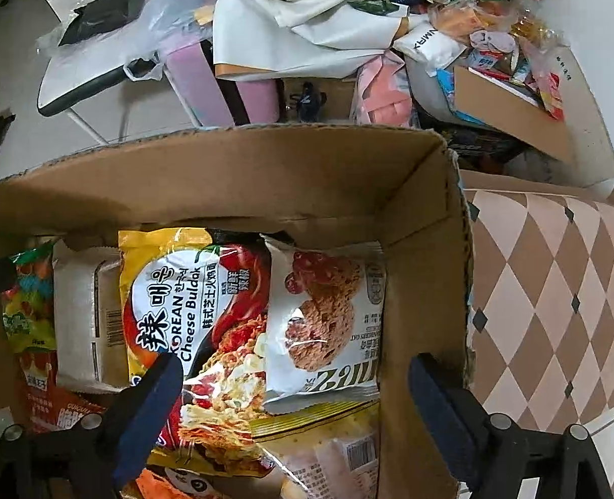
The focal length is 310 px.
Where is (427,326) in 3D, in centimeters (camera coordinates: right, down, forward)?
(5.1, 3.2, 12.2)

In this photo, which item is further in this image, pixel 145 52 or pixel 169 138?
pixel 145 52

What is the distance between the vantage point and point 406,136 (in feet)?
0.33

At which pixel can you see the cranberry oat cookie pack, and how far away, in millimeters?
[325, 322], 149 millimeters

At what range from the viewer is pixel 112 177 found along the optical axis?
11.8 centimetres

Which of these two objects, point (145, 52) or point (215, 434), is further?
point (145, 52)

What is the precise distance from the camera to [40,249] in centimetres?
18.1

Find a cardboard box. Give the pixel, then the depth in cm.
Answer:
(204, 176), 12.9 cm

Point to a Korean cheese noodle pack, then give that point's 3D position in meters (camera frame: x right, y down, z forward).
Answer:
(194, 317), at (-0.060, 0.036, 0.157)

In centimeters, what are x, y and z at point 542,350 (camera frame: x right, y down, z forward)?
(20.1, 8.0, 19.7)

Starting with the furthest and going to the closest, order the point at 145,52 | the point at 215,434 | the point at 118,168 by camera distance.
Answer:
the point at 145,52
the point at 215,434
the point at 118,168

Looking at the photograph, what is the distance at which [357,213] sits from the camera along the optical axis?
192mm

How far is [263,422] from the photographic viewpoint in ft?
0.49

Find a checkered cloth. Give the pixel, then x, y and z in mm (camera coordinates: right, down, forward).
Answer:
(558,293), at (219, 33, 202)

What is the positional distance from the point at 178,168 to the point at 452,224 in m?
0.11

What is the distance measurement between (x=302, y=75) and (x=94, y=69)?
52.4cm

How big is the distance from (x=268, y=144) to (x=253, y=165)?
18mm

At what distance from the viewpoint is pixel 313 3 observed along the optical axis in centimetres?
49.4

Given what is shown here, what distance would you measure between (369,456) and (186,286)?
151 mm

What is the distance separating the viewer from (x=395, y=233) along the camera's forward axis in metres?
0.16

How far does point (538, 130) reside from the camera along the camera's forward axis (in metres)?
0.49
